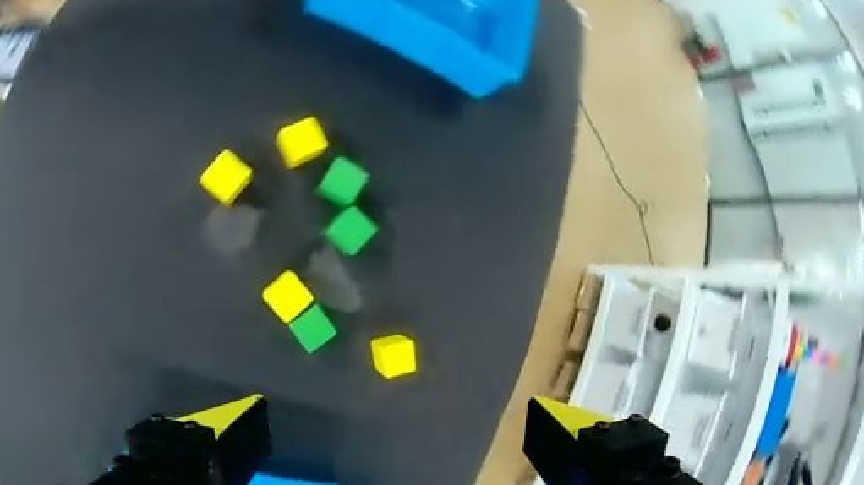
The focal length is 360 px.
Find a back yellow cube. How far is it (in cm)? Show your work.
Pixel: (394, 354)
Endpoints: (393, 335), (393, 379)
Size in pixels = 379 - 335 = 44 px
Actual size ≈ 4.0 cm
Depth = focal length · actual size / size in pixels = 360 · 4.0 / 44 = 32.7 cm
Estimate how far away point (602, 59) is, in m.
1.545
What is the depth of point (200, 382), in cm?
26.8
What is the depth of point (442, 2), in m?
0.343
